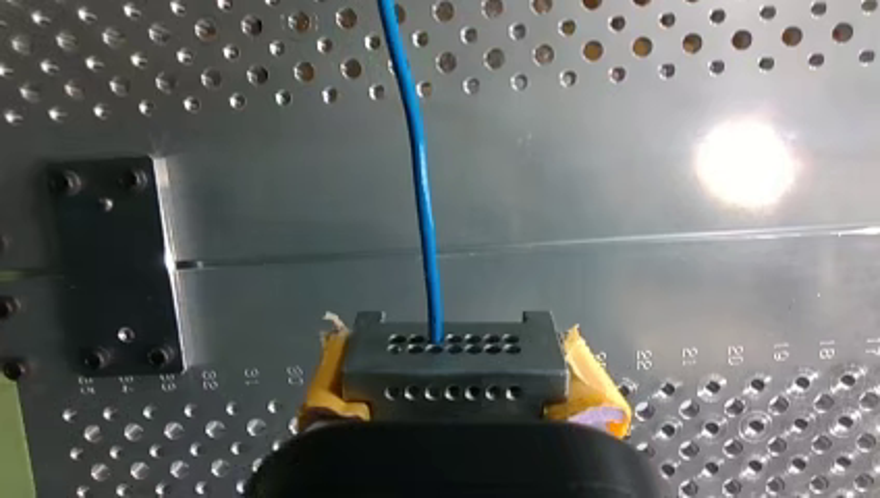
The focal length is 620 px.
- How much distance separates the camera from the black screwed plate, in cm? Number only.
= 28.2
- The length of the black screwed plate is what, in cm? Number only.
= 9.6
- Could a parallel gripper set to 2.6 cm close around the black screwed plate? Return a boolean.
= false
